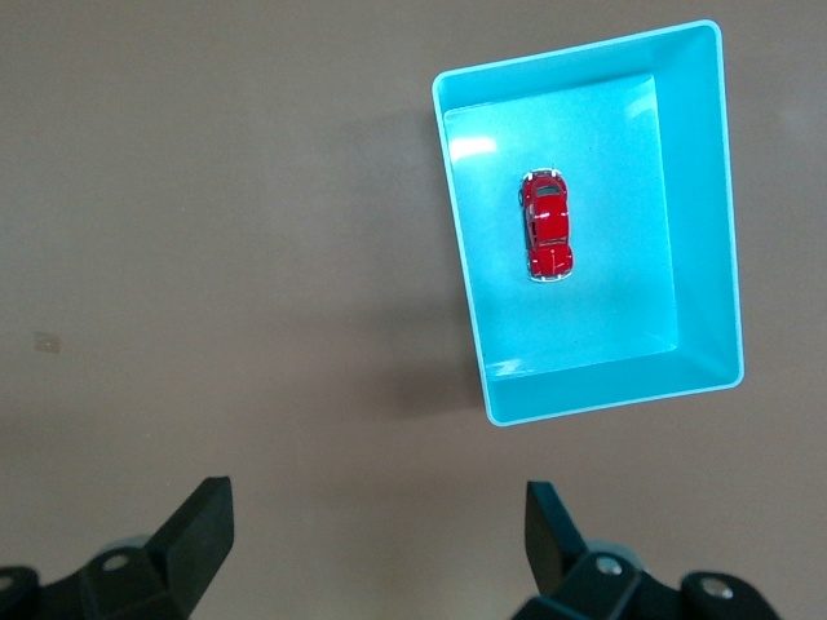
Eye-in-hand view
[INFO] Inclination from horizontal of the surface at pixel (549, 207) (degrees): 7°
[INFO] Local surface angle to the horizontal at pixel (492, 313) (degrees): 0°
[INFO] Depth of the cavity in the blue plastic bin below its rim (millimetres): 92 millimeters
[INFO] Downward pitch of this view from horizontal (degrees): 80°
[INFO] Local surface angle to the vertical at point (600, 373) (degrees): 6°
